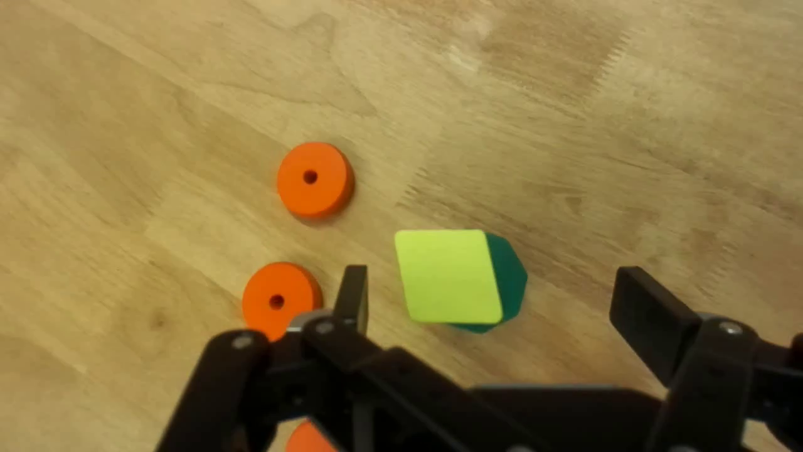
how wide the orange disc at (316, 176) is?
A. 17.2 centimetres
B. 8.0 centimetres
C. 3.7 centimetres
Answer: C. 3.7 centimetres
What is the distance between the camera and the orange disc at (316, 176)?
A. 22.4 centimetres
B. 11.2 centimetres
Answer: A. 22.4 centimetres
